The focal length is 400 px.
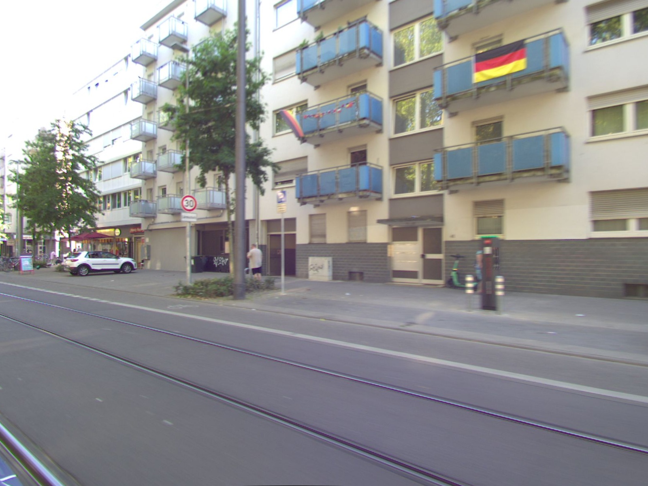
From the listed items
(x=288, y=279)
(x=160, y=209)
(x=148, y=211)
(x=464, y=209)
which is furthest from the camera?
(x=148, y=211)

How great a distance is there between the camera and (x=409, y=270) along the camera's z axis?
16.3 metres

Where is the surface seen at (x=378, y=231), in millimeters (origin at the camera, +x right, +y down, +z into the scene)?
(2240, -464, 16928)

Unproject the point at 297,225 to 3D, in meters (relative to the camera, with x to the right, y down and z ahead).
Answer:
(-1.32, -0.83, 19.74)

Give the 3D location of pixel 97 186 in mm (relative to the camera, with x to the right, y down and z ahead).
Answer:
(-20294, -4927, 34877)

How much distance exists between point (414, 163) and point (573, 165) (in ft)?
17.7

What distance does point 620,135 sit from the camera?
12178mm

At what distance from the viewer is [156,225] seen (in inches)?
1100

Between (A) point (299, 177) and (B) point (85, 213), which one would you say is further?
(B) point (85, 213)

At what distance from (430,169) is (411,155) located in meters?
0.91

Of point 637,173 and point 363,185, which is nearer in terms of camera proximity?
point 637,173

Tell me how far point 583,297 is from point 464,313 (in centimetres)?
482

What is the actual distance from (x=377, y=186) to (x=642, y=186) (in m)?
8.16

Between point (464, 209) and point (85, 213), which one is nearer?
point (464, 209)

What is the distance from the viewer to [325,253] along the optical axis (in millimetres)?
18649

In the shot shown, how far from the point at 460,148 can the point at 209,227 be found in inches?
702

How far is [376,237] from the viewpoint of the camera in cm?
1701

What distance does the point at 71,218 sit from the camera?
26735mm

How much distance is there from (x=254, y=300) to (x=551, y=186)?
32.5 feet

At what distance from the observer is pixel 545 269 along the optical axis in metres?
13.2

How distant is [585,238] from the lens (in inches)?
495

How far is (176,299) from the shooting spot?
517 inches

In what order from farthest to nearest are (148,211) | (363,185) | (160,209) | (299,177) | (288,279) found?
(148,211) → (160,209) → (288,279) → (299,177) → (363,185)
